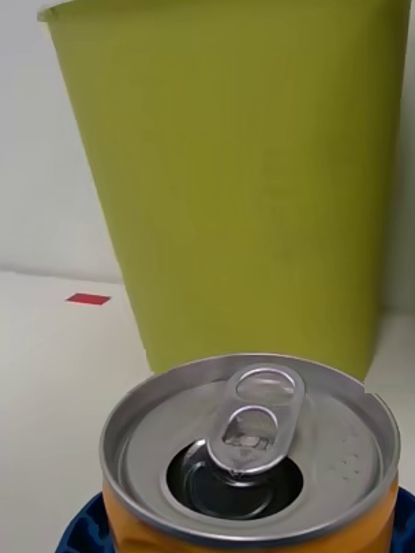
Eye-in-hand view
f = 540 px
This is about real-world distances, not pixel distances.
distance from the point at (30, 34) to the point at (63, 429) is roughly 35.2cm
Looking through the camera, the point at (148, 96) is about 25.0cm away.
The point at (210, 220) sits 27.0cm from the camera.
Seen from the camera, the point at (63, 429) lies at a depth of 33.8cm.
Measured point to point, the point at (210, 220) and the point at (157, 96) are 6.2cm apart.
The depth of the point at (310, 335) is 30.2cm.
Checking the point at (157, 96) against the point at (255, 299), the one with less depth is the point at (157, 96).
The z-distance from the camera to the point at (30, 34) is 49.5cm.
